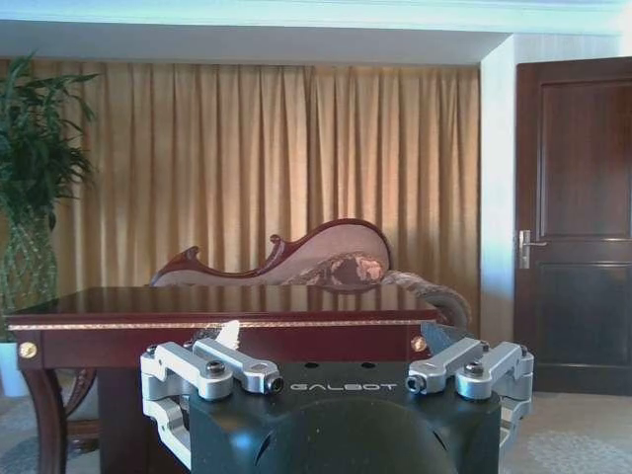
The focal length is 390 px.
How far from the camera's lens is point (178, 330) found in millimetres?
1065

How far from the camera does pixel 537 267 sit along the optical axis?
2375mm

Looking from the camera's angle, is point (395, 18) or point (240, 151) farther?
point (240, 151)

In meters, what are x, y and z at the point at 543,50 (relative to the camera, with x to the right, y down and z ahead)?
(1.498, -1.218, 2.476)

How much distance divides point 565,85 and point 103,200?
340.0 centimetres

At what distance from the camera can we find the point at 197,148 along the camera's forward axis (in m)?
3.175

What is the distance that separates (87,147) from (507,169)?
10.397ft

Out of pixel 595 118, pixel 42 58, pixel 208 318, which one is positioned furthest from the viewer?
pixel 42 58

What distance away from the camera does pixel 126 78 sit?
10.223 feet

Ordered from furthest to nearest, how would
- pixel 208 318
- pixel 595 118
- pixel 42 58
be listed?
1. pixel 42 58
2. pixel 595 118
3. pixel 208 318

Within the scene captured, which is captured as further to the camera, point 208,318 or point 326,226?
point 326,226

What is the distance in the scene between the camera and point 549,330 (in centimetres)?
236.5

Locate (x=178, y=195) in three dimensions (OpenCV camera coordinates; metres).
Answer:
(-1.096, -0.365, 3.180)

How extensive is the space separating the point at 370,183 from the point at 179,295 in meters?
2.315

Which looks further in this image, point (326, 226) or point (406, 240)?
point (406, 240)

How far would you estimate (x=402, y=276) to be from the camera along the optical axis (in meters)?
2.349

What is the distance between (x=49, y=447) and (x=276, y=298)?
2.600 ft

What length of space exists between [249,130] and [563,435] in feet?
9.417

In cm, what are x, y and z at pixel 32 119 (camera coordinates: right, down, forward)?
(-180.3, -77.1, 247.4)

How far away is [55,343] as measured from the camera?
1.056 metres

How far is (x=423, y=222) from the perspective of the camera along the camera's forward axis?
3.335 metres

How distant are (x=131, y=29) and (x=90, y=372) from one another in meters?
2.071

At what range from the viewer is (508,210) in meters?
2.512
